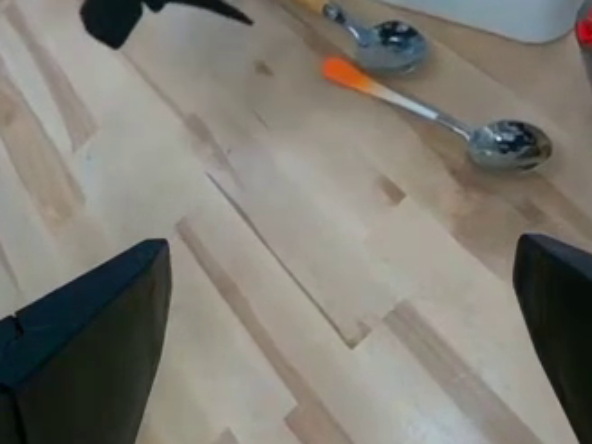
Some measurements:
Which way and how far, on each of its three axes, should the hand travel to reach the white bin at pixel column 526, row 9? 114 millimetres to the right / 25 millimetres up / 240 millimetres forward
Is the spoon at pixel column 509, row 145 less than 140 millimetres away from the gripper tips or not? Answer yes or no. No
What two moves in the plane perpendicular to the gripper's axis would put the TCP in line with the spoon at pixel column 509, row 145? 103 millimetres to the right / 45 millimetres down
